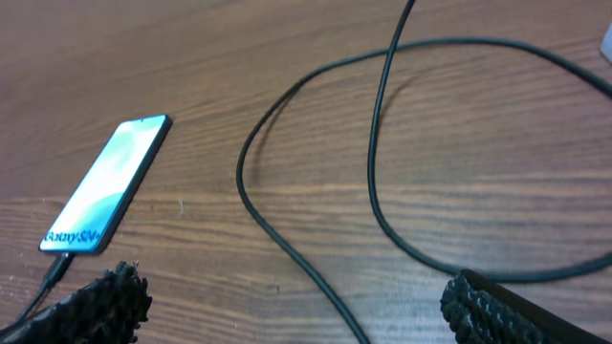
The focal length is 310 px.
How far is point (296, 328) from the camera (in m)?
0.172
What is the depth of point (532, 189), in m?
0.176
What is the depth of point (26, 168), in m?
0.385
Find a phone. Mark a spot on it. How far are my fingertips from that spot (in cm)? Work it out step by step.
Where the fingertips would meet: pixel (302, 284), depth ≈ 9.5 cm
Phone: pixel (81, 230), depth ≈ 26.6 cm
Ahead = object depth - fingertip depth = 26.6 - 9.5 = 17.1 cm
Right of the fingertips ≈ -19.1 cm
Down from the fingertips ≈ 1.7 cm
Straight-line distance = √(ahead² + right² + down²) = √(17.1² + (-19.1)² + 1.7²) = 25.7 cm
